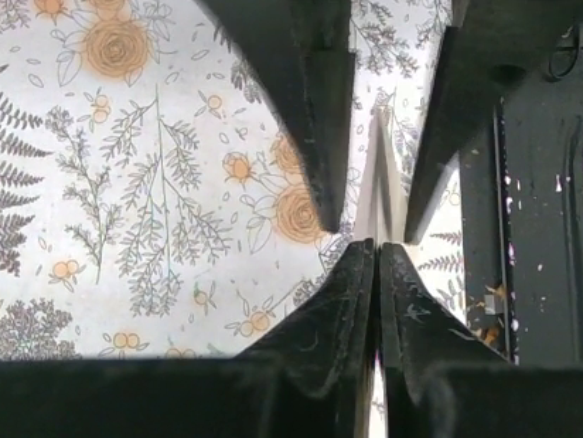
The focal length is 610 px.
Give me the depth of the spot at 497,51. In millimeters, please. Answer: 102 mm
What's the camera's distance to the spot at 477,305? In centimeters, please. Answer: 42.4 cm
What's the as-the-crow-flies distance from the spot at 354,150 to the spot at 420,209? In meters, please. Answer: 0.262 m
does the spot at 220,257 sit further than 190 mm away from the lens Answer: yes
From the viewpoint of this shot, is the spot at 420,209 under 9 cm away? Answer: no
